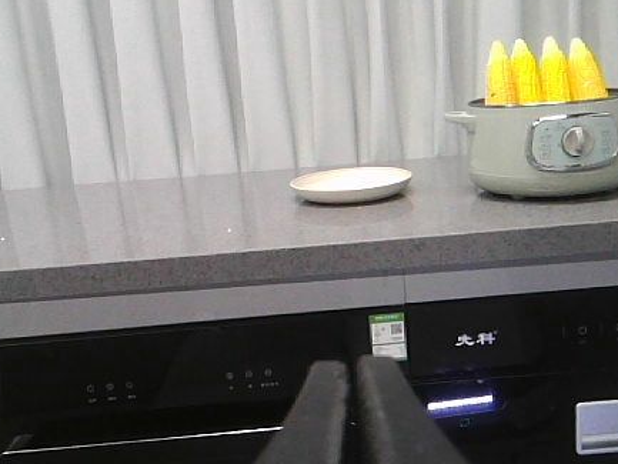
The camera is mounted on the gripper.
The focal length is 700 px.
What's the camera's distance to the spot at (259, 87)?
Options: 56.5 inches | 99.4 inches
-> 56.5 inches
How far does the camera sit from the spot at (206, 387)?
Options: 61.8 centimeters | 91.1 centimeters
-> 91.1 centimeters
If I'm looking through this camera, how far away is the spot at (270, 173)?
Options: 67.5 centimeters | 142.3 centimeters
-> 142.3 centimeters
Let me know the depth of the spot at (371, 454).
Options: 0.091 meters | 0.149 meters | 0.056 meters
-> 0.091 meters
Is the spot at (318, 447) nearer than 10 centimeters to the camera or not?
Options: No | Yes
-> Yes
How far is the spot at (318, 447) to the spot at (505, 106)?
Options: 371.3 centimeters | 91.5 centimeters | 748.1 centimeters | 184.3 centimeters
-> 91.5 centimeters
